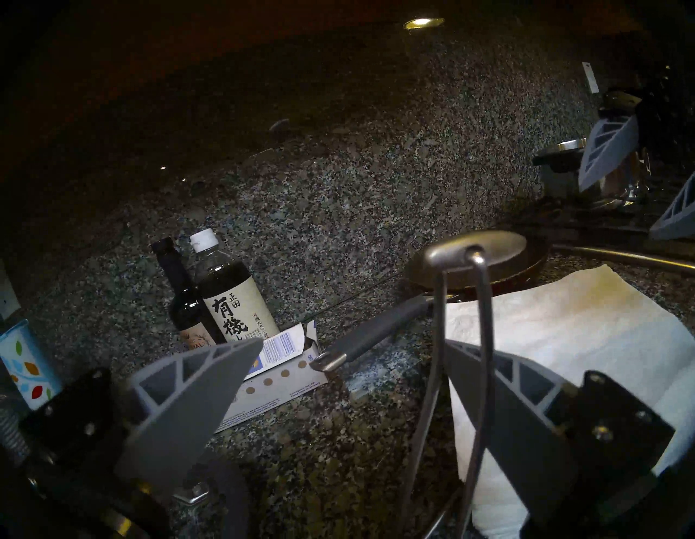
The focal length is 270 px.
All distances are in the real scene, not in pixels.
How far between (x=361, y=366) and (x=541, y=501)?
0.260 m

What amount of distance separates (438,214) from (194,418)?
53.2cm

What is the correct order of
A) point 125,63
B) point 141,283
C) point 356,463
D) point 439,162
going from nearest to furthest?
point 356,463
point 125,63
point 141,283
point 439,162

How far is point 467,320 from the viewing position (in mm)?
224

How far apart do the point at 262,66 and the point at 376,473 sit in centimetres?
53.2

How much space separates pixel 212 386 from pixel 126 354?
1.495 feet

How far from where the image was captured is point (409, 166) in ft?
1.589

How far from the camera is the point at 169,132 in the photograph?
35.0 cm

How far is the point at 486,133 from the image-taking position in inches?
20.81

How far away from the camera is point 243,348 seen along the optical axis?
0.318ft

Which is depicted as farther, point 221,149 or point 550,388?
point 221,149

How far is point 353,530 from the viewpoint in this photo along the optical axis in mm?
141

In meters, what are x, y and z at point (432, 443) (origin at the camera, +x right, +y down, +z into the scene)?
(0.064, 0.130, 0.184)

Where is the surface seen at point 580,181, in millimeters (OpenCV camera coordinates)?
(146, -55, 141)

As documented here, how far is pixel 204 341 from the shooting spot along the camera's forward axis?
1.126ft

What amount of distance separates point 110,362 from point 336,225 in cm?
45.3

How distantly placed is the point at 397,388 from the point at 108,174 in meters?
0.487

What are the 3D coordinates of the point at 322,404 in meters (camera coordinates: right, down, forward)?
(-0.025, 0.138, 0.266)

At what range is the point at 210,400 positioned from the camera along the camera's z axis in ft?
0.248

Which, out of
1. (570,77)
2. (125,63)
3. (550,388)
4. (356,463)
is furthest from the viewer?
(570,77)

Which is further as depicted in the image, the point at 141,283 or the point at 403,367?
the point at 141,283

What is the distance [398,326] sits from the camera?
261 millimetres
